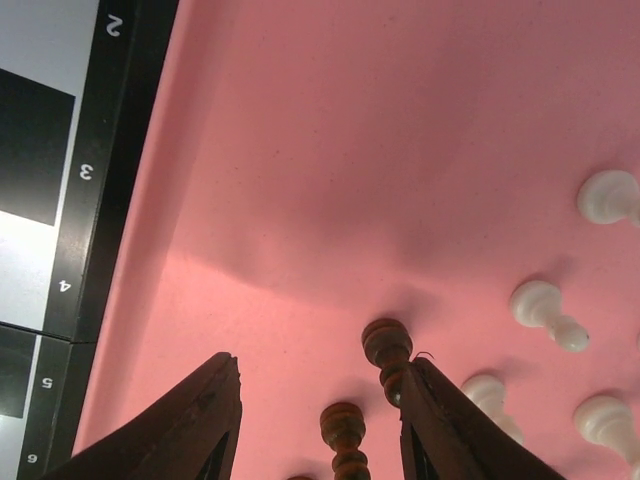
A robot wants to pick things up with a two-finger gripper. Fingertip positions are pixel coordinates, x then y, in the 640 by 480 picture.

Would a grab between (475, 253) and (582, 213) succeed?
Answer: No

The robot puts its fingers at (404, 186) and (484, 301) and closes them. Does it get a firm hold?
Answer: No

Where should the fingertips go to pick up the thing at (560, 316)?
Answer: [[484, 353], [598, 260]]

